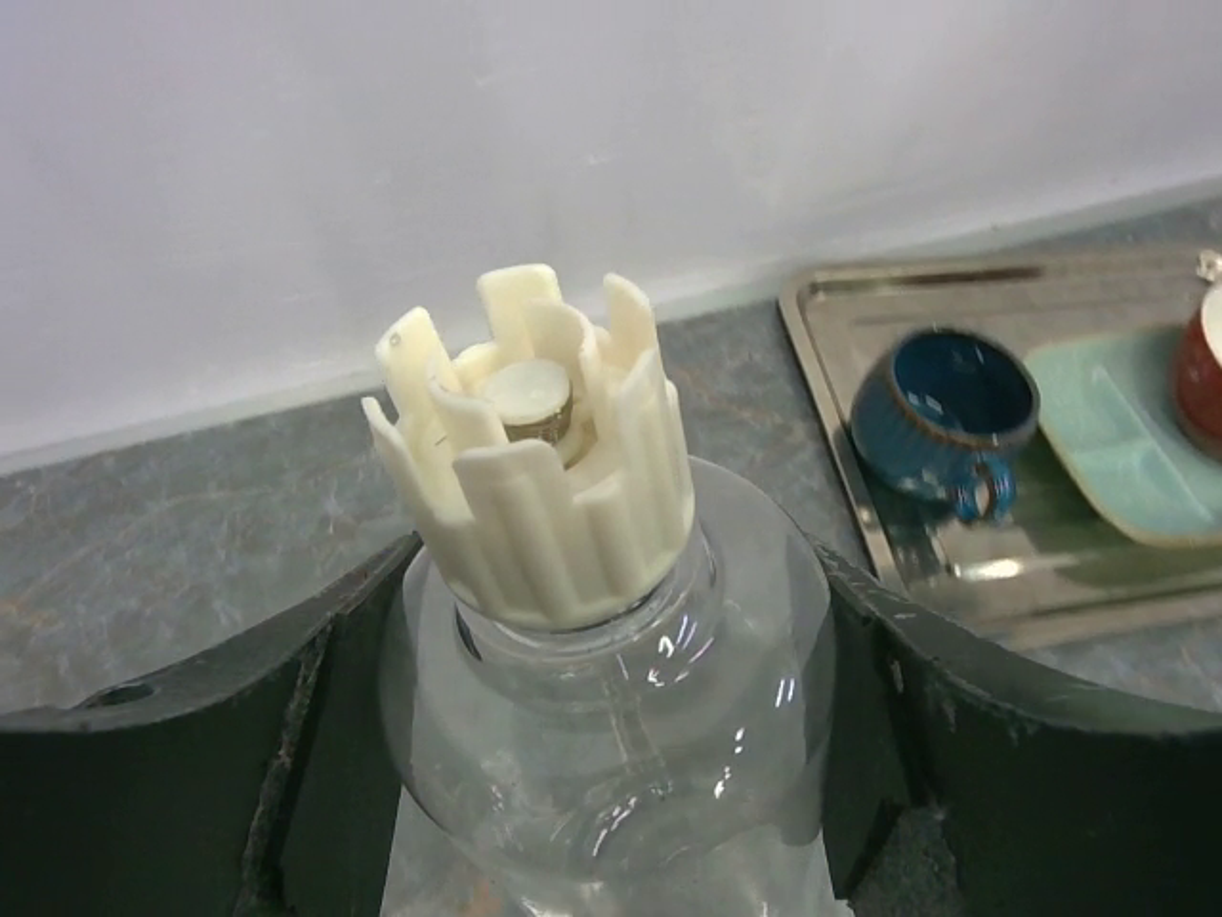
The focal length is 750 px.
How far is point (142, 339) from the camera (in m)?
0.375
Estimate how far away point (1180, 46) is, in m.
0.475
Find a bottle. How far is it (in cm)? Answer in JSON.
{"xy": [608, 663], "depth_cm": 9.0}
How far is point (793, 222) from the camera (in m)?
0.478
